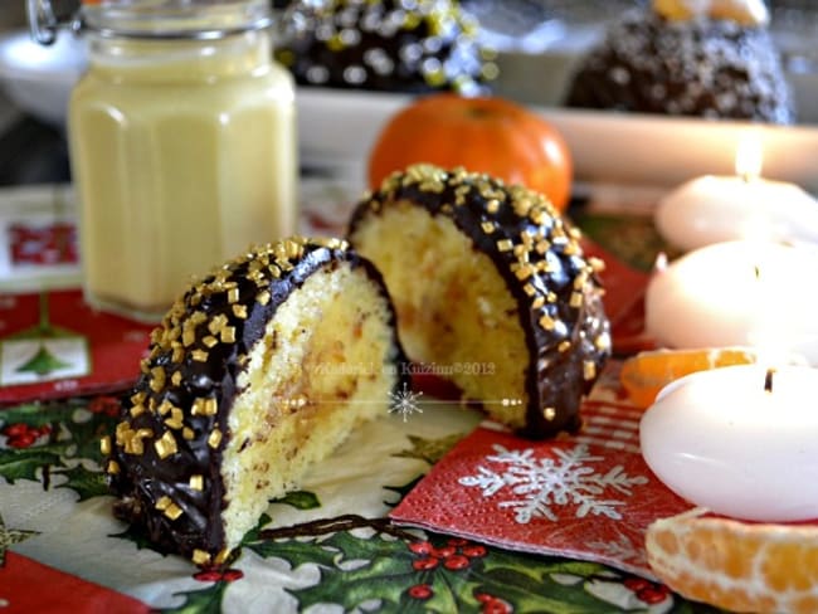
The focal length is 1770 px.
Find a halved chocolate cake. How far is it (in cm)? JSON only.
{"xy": [251, 391], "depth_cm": 38.4}
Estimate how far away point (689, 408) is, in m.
0.379
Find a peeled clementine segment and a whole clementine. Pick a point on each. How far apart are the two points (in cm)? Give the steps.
Peeled clementine segment: at (673, 369), depth ~ 42.3 cm
Whole clementine: at (476, 144), depth ~ 53.6 cm
Offset across the image ~ 7.7 cm
Depth offset = 53.6 - 42.3 = 11.3 cm
Straight-line distance = sqrt(offset across the image**2 + depth offset**2) = sqrt(7.7**2 + 11.3**2) = 13.7 cm
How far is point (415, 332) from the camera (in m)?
0.458
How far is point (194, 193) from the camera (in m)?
0.487
